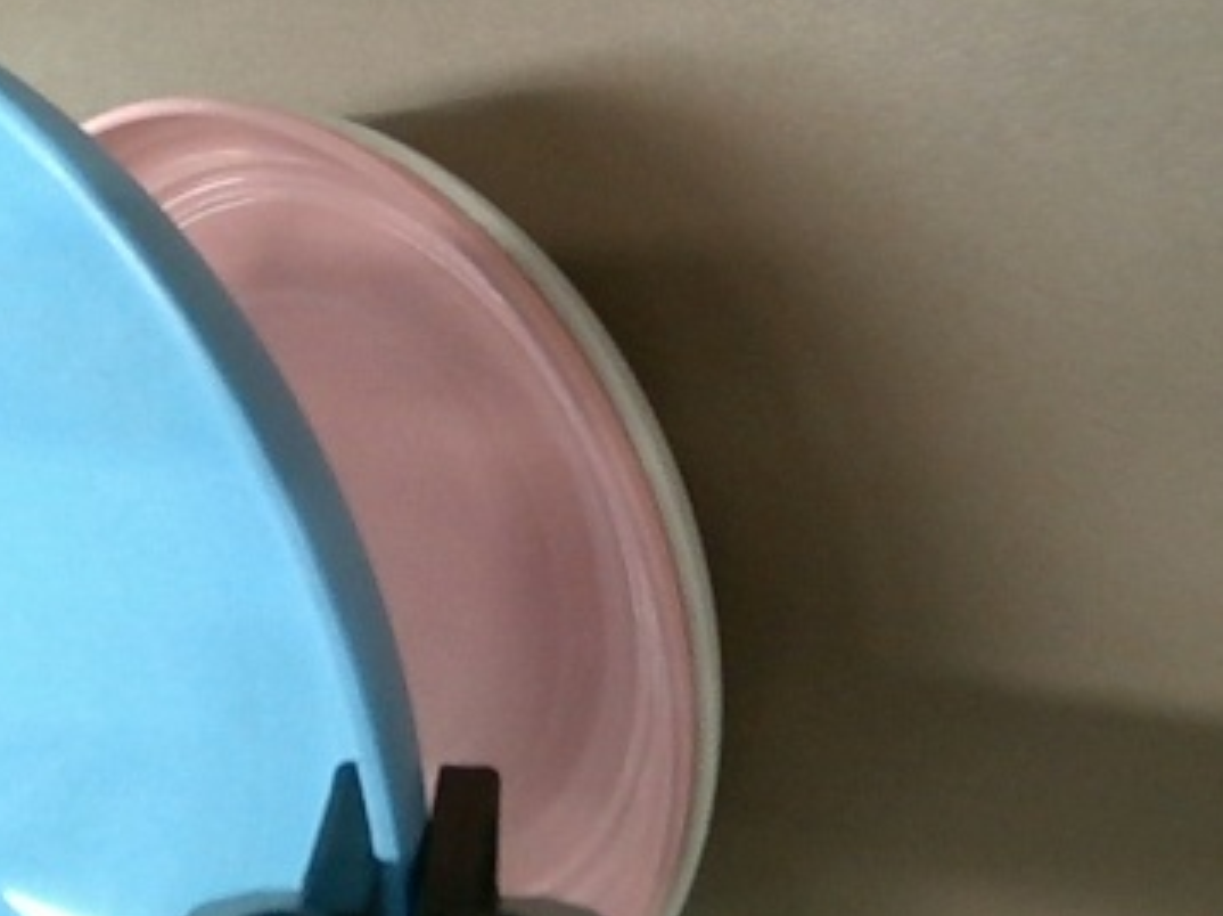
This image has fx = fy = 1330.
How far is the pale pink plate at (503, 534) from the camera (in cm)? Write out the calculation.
True size ≈ 14.9 cm
Opposite edges: (288, 112), (689, 882)
Apparent size = sqrt((689 - 288)^2 + (882 - 112)^2) = 868 px
Distance from the camera = focal length * true size / apparent size = 1330 * 14.9 / 868 = 22.8 cm
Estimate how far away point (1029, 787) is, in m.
0.207
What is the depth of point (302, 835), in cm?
17.2
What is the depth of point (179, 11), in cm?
29.2
